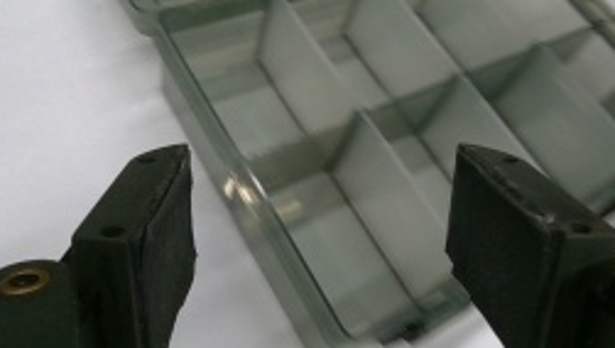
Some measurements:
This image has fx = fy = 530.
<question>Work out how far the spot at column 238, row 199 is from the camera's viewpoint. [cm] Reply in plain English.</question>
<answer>From the lens, the spot at column 238, row 199 is about 18.9 centimetres away.</answer>
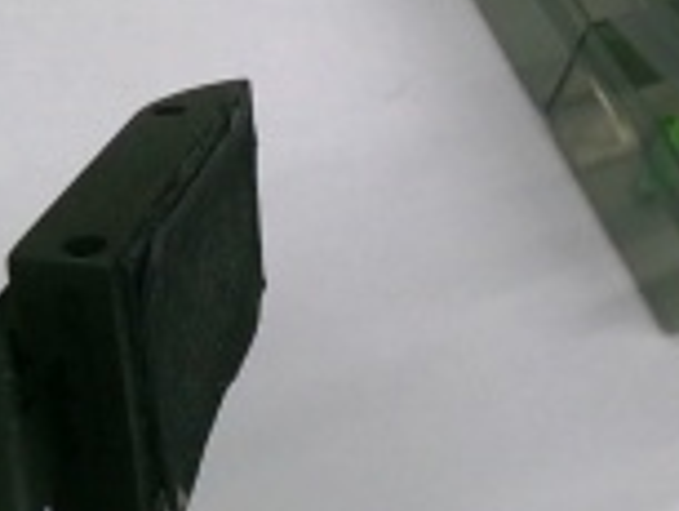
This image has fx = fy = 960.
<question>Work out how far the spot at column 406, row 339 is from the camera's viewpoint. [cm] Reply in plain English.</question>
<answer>From the lens, the spot at column 406, row 339 is about 20.9 centimetres away.</answer>
